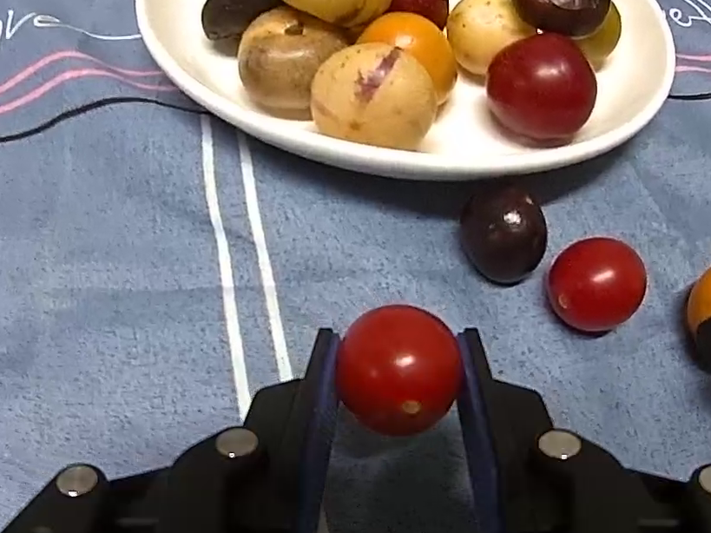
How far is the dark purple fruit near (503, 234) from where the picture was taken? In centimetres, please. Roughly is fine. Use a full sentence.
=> The dark purple fruit near (503, 234) sits 16 cm from the camera.
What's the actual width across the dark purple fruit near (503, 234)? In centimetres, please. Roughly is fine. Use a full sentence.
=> Width-wise, the dark purple fruit near (503, 234) comes in at 3 cm.
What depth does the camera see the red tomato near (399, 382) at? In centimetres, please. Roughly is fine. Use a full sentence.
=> The red tomato near (399, 382) has a depth from the camera of 10 cm.
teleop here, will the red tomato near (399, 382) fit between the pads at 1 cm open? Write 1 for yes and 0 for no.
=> 0
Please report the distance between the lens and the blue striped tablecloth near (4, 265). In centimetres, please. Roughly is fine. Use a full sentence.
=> The blue striped tablecloth near (4, 265) is at a depth of 15 cm.
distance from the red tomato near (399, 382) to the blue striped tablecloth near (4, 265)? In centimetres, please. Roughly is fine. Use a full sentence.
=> The 3D distance between the red tomato near (399, 382) and the blue striped tablecloth near (4, 265) comes to 15 cm.
